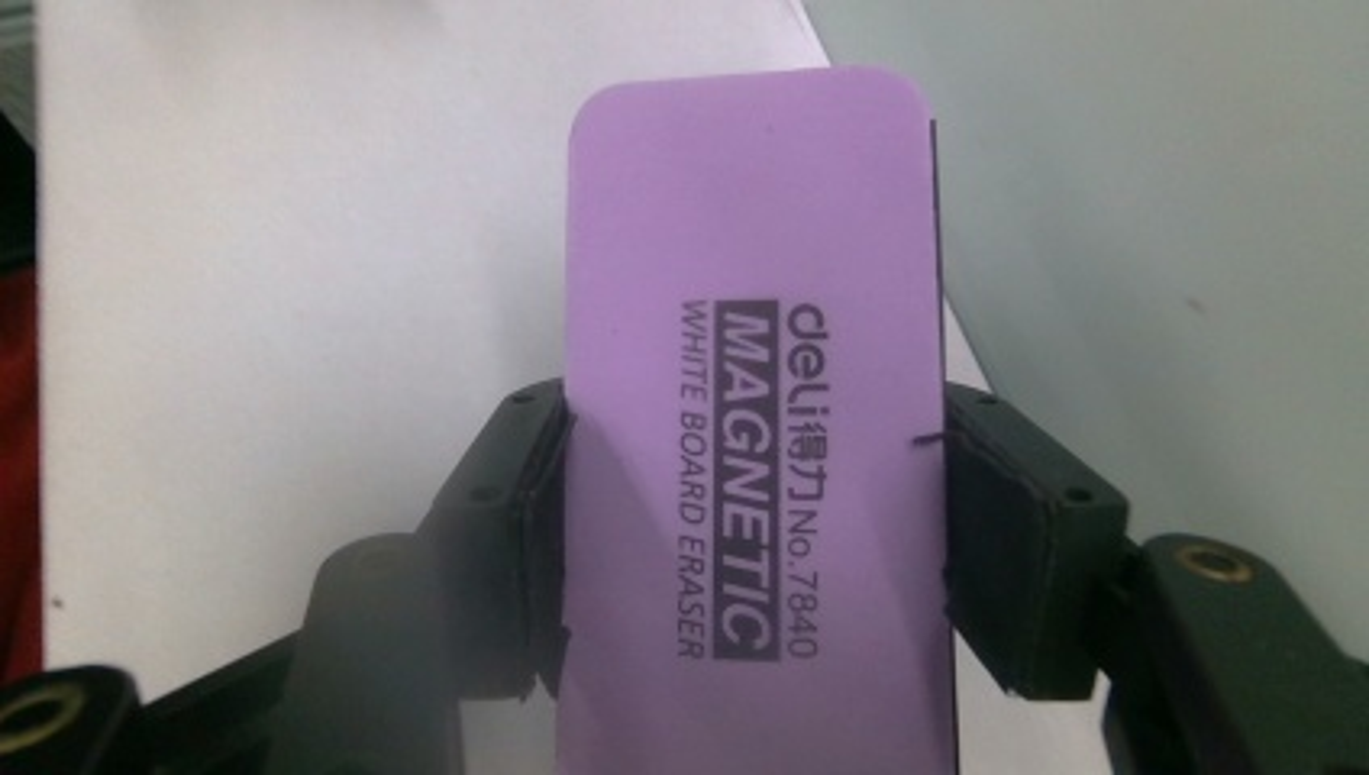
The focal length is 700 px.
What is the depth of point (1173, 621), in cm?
5.5
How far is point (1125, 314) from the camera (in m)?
0.135
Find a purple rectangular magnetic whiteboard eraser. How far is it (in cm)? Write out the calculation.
Location: (757, 657)
Opposite edges: (579, 421), (941, 421)
Apparent size = 941 - 579 = 362 px
Physical size ≈ 4.0 cm
Depth = focal length × physical size / apparent size = 700 × 4.0 / 362 = 7.7 cm
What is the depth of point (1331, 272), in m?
0.109
